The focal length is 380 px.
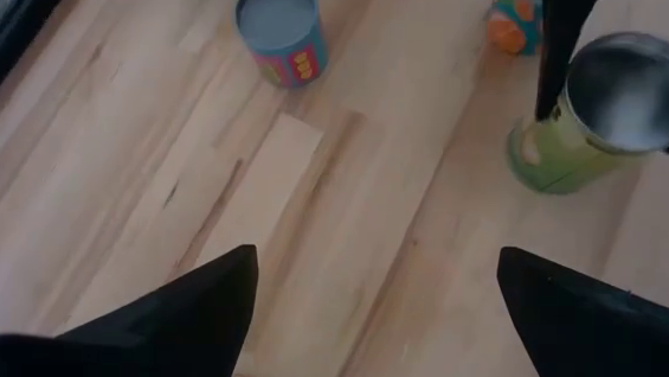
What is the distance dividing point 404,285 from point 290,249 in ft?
0.30

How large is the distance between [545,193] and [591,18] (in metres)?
0.16

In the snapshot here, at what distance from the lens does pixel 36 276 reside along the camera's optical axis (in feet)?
1.04

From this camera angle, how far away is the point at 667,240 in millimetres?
267

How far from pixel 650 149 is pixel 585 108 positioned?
3.7cm

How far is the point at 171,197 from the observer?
1.052 ft

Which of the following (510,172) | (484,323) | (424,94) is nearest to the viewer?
(484,323)

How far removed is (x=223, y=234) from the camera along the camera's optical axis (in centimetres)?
30.8

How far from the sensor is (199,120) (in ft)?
1.10

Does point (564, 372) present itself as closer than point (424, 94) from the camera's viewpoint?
Yes

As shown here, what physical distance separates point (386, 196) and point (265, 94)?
0.14 metres

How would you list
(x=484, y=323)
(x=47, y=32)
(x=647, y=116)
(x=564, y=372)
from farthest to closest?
(x=47, y=32) > (x=484, y=323) > (x=647, y=116) > (x=564, y=372)

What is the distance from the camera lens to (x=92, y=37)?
1.208 feet

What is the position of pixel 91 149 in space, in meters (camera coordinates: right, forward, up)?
(-0.210, 0.340, 0.033)

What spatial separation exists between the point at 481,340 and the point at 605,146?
155 millimetres

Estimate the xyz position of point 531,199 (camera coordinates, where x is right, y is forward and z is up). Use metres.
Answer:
(0.150, 0.285, -0.009)

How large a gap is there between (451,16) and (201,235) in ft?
0.92

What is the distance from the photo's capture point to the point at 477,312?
27.1 centimetres

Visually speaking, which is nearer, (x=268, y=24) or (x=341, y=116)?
(x=268, y=24)

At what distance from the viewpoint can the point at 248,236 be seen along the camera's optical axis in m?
0.30

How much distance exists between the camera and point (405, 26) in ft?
1.09

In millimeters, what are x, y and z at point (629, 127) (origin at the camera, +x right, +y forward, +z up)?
(150, 187, 31)

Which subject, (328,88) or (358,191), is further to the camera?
(328,88)
